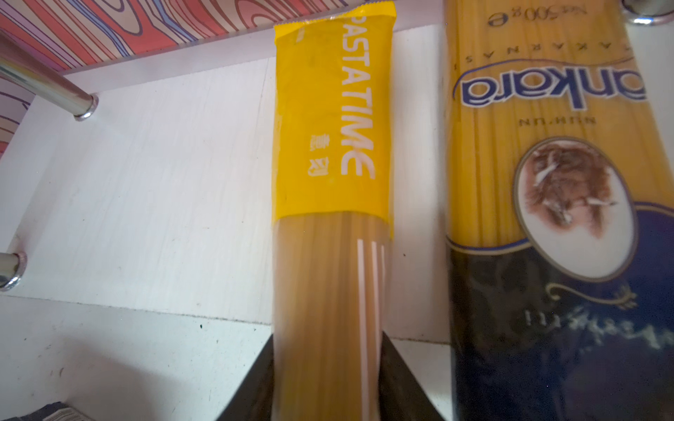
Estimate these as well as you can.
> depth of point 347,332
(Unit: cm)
8.2 centimetres or so.
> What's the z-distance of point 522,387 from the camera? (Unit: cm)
Roughly 8.1 centimetres.
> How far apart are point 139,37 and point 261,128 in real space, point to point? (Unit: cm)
40.2 centimetres
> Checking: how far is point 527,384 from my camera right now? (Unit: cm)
It's 8.0 centimetres away.
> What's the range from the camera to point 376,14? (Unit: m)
About 0.156 metres from the camera.
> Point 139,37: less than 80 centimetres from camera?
yes
